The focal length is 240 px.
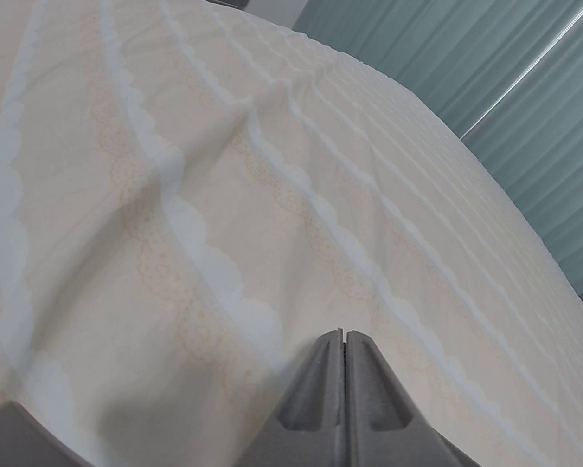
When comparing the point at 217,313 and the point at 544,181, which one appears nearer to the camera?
the point at 217,313

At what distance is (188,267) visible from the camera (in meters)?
0.096

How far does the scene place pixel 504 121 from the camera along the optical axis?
892 mm

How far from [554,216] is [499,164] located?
0.467 m

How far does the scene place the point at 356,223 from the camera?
0.160 meters

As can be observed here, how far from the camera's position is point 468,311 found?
0.540ft

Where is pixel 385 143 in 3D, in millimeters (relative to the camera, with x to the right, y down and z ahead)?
(118, -117, 281)

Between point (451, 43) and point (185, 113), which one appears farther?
point (451, 43)

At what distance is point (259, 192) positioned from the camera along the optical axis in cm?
13.4

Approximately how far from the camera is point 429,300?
0.494 ft

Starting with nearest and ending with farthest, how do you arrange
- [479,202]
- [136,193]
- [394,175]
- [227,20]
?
1. [136,193]
2. [394,175]
3. [227,20]
4. [479,202]

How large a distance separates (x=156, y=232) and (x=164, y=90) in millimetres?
110

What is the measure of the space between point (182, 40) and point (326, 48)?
42.7cm

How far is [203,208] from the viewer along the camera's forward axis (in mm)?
113

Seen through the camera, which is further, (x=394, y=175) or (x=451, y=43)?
(x=451, y=43)

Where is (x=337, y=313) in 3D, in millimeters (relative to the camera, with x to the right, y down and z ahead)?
(21, 39, 114)

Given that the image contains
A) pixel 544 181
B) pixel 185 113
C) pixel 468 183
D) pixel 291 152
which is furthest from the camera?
pixel 544 181

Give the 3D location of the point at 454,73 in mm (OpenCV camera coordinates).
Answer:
(902, -929, 988)

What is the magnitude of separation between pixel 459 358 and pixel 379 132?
0.926 feet

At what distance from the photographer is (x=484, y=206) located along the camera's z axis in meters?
0.393

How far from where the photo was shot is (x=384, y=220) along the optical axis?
7.03 inches

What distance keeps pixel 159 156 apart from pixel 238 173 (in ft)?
0.140

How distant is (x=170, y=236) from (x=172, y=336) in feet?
0.131
